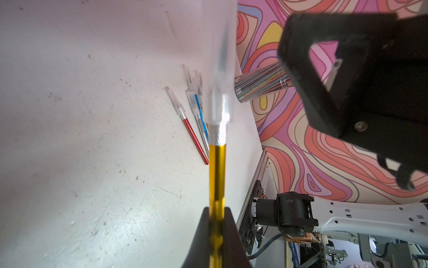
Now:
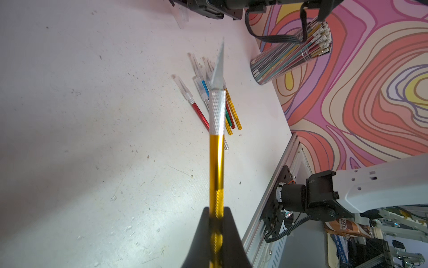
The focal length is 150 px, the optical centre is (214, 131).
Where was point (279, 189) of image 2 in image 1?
[254, 204]
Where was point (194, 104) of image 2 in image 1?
[185, 119]
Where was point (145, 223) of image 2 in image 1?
[129, 258]
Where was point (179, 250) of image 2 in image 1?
out of view
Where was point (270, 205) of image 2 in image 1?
[247, 221]
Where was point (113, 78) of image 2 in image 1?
[103, 83]
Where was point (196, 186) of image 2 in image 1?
[184, 207]
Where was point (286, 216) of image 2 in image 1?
[258, 228]
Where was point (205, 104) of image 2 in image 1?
[196, 119]
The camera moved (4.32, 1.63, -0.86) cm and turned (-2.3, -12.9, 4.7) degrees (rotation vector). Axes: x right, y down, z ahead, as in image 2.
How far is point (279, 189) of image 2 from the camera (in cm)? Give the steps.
Same point in image 1: (254, 204)
Lens distortion: small, but non-square pixels can throw off triangulation
Depth by eye ≈ 39.0 cm
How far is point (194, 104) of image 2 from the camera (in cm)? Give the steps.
Same point in image 1: (185, 119)
Lens distortion: small
With the camera's turn undone = (185, 119) rotated by (2.3, 12.9, -4.7) degrees = (218, 114)
Disparity in x = 218 - 194 = 24 px
Pixels from centre = 218 - 214 = 4 px
Depth = (focal length × move right - pixels from centre × move ahead) / disparity = (150 × 4.32 - 4 × (-0.86)) / 24 = (648 - (-3.44)) / 24 = 651.44 / 24 = 27.1 cm
